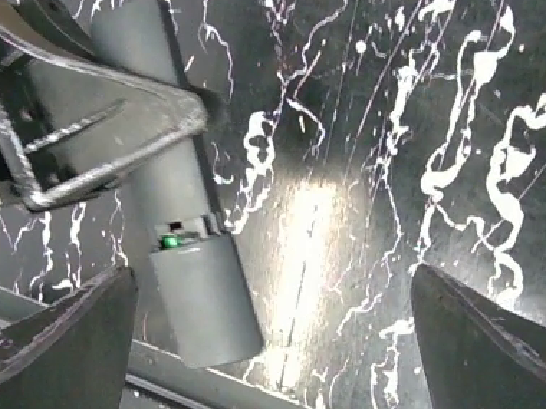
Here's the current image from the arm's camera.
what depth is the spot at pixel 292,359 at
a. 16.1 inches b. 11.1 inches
a. 16.1 inches

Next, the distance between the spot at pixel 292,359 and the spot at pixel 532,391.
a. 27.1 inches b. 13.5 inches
b. 13.5 inches

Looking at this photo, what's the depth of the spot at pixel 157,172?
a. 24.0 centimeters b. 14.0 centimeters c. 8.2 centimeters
a. 24.0 centimeters

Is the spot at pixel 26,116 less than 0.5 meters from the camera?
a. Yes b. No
a. Yes

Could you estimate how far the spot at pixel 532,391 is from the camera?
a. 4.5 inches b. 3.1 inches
b. 3.1 inches

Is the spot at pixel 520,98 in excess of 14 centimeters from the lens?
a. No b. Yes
b. Yes

